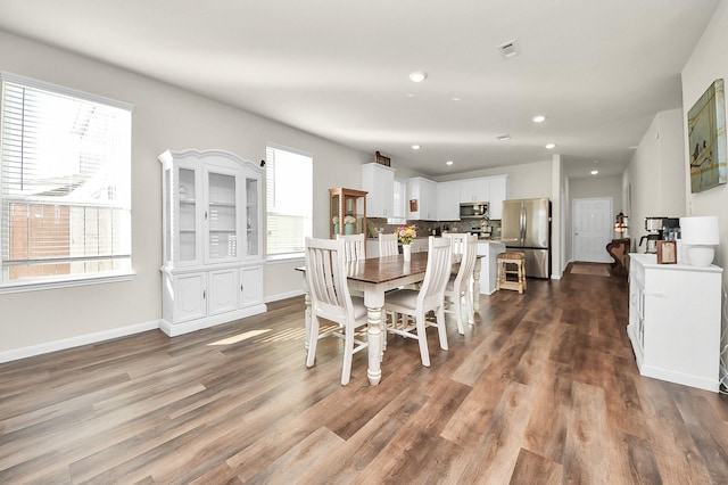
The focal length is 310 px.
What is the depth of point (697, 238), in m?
2.09
